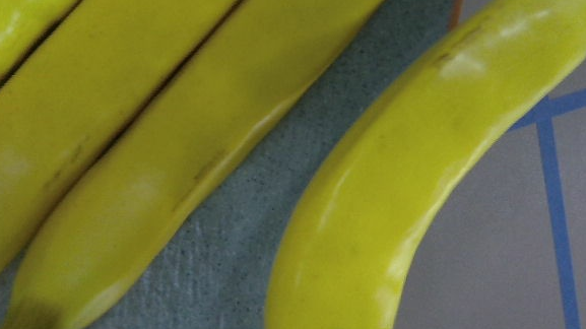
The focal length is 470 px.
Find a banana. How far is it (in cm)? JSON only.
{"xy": [58, 112], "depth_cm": 14.4}
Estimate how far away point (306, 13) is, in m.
0.15
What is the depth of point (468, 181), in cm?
25.8
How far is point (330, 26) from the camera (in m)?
0.15
